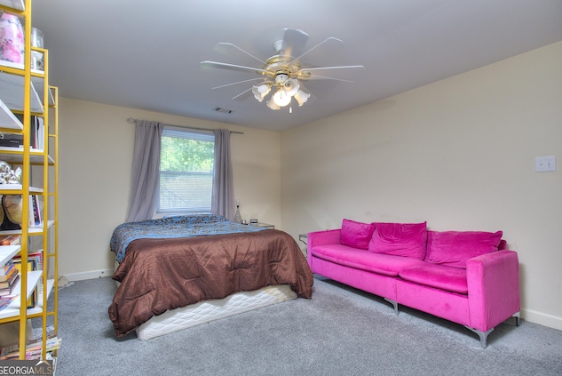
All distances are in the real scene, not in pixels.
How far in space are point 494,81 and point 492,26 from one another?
792mm

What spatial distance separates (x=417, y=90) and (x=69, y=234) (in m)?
4.70

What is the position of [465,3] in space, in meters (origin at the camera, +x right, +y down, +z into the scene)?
(1.20, -1.20, 1.82)

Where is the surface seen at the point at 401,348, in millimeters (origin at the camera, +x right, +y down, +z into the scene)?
(873, 1156, 2013)

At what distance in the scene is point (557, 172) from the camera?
2320mm

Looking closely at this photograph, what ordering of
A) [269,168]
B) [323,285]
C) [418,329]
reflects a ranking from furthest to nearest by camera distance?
1. [269,168]
2. [323,285]
3. [418,329]

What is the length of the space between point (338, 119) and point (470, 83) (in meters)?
1.81

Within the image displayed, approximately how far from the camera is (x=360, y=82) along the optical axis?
10.1 feet

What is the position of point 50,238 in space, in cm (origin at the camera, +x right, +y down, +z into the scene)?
(-278, 61, 336)

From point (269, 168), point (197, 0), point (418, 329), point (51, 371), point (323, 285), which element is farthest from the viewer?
point (269, 168)

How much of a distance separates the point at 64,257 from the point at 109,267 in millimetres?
538

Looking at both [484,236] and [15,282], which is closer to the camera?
[15,282]

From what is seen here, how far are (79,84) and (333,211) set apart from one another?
3688 millimetres

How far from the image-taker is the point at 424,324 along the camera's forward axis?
7.87 feet

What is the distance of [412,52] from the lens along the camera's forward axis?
246 cm

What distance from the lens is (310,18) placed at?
6.54ft

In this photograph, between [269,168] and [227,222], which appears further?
[269,168]

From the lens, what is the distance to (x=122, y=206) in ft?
13.1

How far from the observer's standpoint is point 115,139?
3946mm

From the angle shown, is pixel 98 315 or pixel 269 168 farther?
pixel 269 168

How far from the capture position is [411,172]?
335 centimetres

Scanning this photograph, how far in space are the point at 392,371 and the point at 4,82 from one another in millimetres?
2525

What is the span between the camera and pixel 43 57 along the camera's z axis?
1.72m
